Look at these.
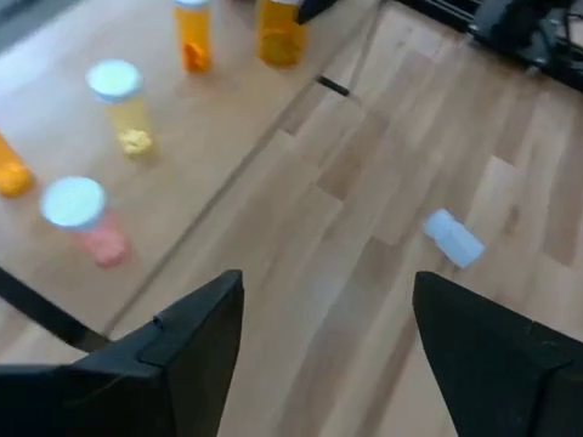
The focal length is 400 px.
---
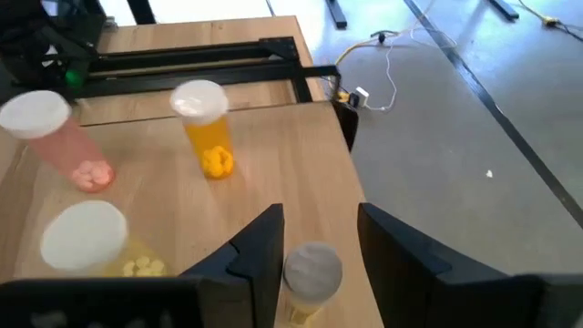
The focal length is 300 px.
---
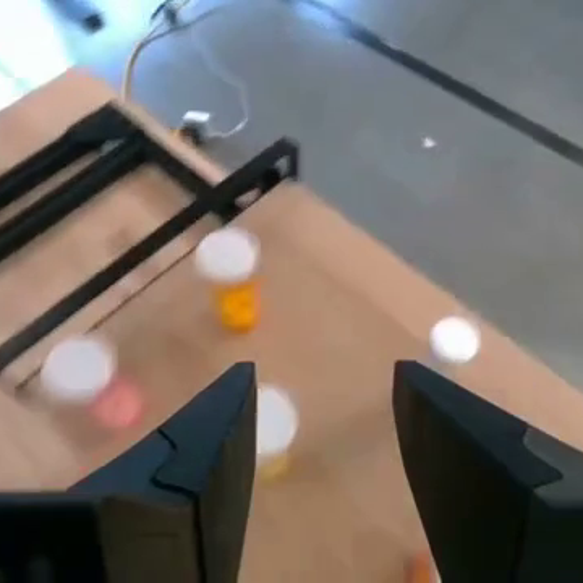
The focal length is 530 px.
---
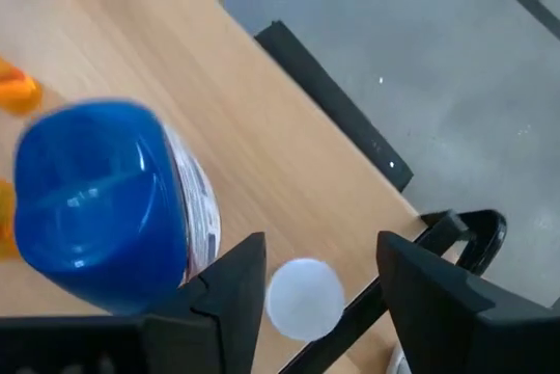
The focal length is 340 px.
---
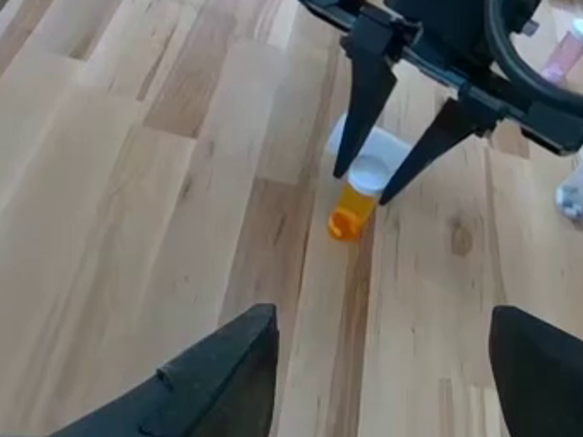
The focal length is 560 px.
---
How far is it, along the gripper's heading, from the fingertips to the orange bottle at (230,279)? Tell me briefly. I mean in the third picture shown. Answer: Approx. 120 millimetres.
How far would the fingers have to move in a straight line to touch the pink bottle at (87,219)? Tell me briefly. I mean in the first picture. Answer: Around 130 millimetres, I'd say.
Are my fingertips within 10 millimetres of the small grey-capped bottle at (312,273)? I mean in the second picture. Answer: no
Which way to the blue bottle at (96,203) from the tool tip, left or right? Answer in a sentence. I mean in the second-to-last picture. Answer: That's left.
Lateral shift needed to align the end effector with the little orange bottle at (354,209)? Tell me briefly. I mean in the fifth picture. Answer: Best guess: 5 millimetres to the left.
